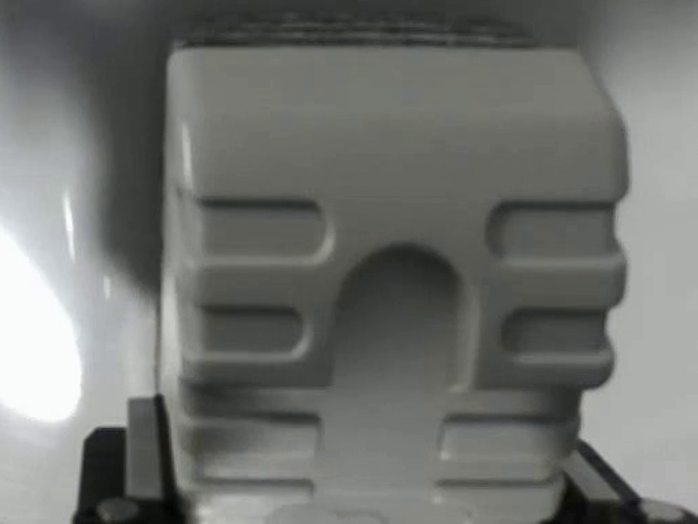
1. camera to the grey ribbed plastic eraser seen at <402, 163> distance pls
0.122 meters
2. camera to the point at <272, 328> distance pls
0.124 meters
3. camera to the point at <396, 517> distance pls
0.141 meters
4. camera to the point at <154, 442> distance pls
0.140 meters
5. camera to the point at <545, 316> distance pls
0.133 meters
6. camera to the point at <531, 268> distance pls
0.129 meters
